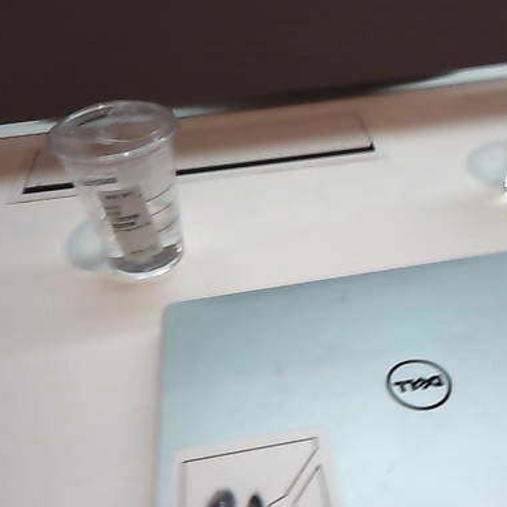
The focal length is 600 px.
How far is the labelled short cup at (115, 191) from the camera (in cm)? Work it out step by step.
Physical size: about 13.9 cm
Opposite edges: (111, 102), (120, 273)
Size in pixels = sqrt((120 - 111)^2 + (273 - 102)^2) = 171 px
Depth = focal length * physical size / size in pixels = 600 * 13.9 / 171 = 48.8 cm
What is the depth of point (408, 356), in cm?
39.7
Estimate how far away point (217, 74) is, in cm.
69.9
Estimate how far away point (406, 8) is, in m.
0.678
